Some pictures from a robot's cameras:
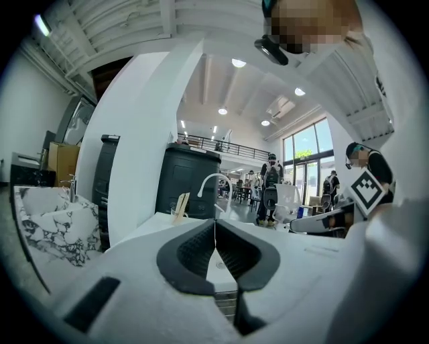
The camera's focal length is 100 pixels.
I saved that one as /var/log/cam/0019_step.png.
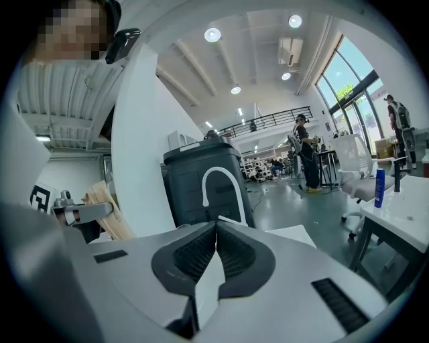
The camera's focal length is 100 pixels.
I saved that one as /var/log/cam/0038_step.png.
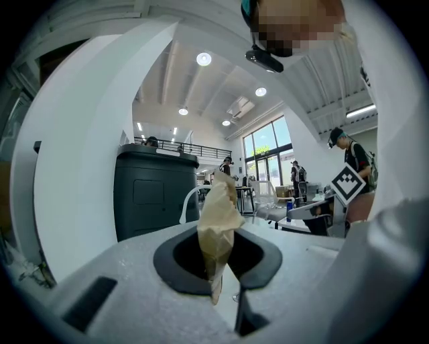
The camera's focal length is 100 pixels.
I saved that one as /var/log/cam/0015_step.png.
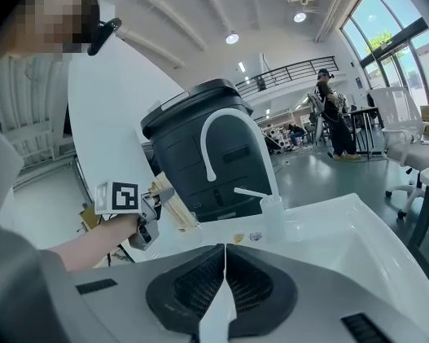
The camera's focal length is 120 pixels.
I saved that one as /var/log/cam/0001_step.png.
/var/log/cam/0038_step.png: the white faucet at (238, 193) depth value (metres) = 0.35
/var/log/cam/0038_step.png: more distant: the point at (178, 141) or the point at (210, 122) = point at (210, 122)
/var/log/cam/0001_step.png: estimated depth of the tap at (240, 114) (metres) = 0.25
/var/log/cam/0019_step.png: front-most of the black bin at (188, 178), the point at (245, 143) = black bin at (188, 178)
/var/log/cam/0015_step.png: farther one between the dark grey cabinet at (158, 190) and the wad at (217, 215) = dark grey cabinet
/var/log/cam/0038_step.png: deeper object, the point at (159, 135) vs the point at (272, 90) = point at (272, 90)
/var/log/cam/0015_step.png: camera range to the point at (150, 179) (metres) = 0.47
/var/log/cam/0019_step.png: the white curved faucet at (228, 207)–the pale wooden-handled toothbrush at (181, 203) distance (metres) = 0.29
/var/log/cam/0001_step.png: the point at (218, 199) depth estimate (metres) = 0.57
